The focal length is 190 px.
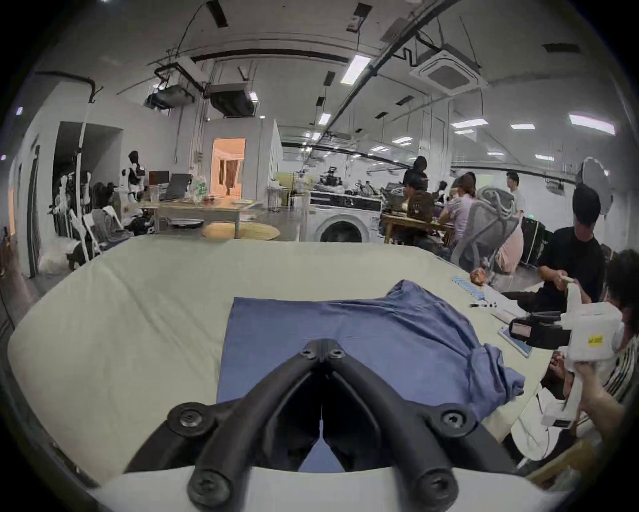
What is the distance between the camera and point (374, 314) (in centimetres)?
46.7

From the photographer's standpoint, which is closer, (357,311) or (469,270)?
(357,311)

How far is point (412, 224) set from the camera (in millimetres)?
1488

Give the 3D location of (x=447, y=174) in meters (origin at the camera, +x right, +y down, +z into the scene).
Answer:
(4.571, -2.961, 5.408)

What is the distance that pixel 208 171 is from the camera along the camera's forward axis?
16.368 feet

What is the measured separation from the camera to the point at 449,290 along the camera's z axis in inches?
25.75

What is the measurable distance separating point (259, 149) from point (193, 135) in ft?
7.139

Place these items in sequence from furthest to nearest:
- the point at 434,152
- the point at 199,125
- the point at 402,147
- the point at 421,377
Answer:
the point at 402,147 → the point at 434,152 → the point at 199,125 → the point at 421,377

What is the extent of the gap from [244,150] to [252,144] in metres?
0.313

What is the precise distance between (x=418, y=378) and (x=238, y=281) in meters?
0.552

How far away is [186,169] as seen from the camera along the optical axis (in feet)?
14.045

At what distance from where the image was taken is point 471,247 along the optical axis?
3.650ft

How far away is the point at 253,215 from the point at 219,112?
3.800m

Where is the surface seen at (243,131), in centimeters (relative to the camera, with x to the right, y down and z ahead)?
(-242.2, -396.1, 483.4)

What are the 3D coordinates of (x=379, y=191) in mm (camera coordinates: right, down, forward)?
(574, -625, 1688)

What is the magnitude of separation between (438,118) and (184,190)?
25.177 feet

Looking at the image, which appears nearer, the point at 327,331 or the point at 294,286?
the point at 327,331

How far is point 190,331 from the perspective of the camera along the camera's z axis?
0.325 meters

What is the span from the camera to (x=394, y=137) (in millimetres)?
6696

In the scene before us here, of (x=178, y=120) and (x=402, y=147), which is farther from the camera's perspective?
(x=402, y=147)

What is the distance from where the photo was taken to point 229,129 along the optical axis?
468.9cm

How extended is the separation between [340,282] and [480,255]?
1.199m

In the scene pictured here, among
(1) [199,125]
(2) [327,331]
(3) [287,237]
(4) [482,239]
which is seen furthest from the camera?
(1) [199,125]
